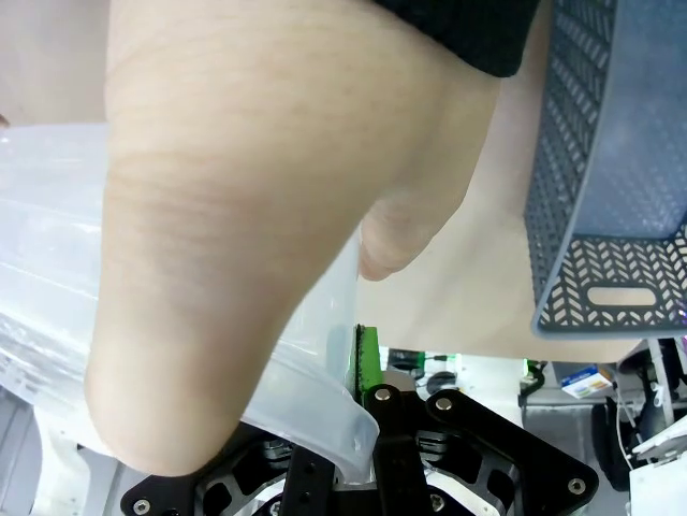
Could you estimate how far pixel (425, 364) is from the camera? 80.3cm, roughly.
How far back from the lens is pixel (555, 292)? Pixel (555, 292) sits about 32.1cm away.
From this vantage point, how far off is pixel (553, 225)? Estimated at 25.9cm.
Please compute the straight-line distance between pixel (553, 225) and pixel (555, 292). About 9.2cm.
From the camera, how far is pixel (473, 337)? Estimated at 53.1cm.
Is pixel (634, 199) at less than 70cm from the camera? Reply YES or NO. YES.
